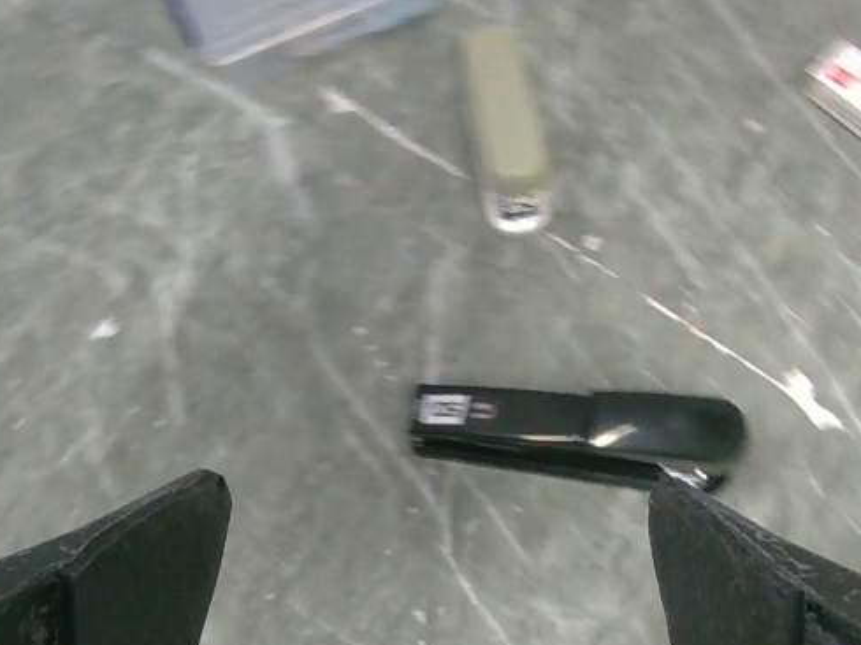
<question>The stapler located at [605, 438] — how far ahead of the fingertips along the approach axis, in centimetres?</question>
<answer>10.2 cm</answer>
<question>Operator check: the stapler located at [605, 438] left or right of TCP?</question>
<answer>right</answer>
